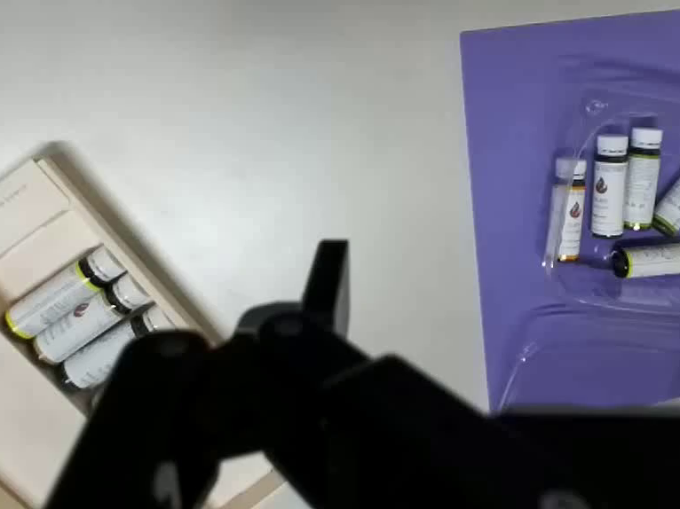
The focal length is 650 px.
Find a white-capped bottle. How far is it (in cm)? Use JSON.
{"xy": [84, 277], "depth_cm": 41.8}
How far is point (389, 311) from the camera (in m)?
0.494
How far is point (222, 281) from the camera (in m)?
0.459
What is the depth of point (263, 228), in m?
0.458
